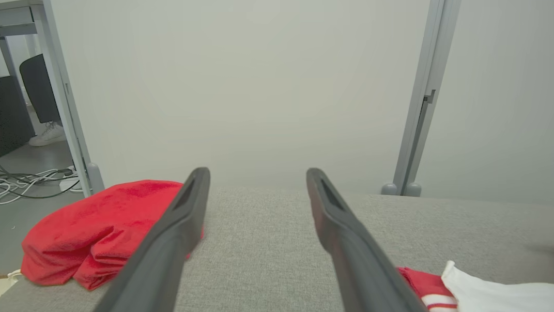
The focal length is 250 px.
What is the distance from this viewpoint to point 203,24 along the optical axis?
2.047ft

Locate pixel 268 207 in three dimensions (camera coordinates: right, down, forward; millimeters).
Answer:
(-13, 82, 401)

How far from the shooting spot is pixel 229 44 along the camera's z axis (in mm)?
635

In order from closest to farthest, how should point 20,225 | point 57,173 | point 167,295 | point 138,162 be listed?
point 167,295
point 138,162
point 20,225
point 57,173

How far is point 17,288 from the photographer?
0.262 meters

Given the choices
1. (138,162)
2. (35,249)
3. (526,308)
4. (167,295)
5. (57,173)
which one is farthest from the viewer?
(57,173)

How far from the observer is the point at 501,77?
1.986 feet

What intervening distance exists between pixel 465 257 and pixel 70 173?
158.6cm

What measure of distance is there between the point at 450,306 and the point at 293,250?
0.159 meters

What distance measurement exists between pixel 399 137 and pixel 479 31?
29.0cm

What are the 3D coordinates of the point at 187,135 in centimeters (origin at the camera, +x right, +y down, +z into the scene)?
(-26.4, -5.9, 74.6)

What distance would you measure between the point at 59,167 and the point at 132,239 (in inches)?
58.77

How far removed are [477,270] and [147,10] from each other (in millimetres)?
819

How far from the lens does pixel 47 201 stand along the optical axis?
103.1 centimetres

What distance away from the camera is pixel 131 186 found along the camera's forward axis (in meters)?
0.329

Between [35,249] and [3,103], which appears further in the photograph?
[3,103]

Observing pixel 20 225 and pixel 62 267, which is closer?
pixel 62 267

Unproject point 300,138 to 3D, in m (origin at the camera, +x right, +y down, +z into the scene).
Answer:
(0.066, -0.047, 0.708)

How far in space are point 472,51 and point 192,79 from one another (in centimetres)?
68.8

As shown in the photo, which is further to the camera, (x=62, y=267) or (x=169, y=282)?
(x=62, y=267)

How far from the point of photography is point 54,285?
261 mm

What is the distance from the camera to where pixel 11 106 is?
59.71 inches

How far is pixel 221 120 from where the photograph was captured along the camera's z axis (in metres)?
0.714
